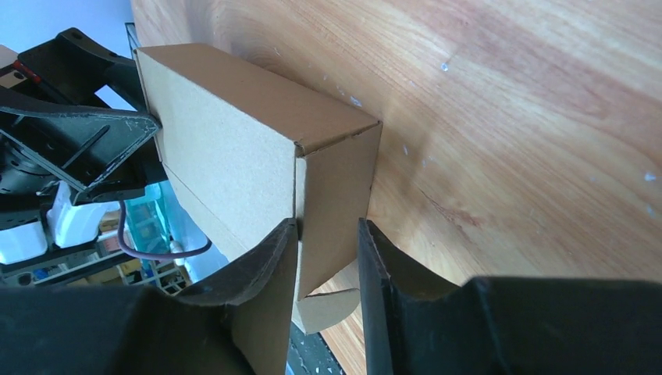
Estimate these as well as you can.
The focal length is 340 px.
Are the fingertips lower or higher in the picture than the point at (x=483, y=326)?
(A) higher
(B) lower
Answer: A
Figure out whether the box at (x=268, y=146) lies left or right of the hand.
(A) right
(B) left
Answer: B
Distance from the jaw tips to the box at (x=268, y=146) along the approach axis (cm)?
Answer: 2.4 centimeters
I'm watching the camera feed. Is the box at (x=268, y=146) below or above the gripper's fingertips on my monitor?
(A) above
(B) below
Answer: A
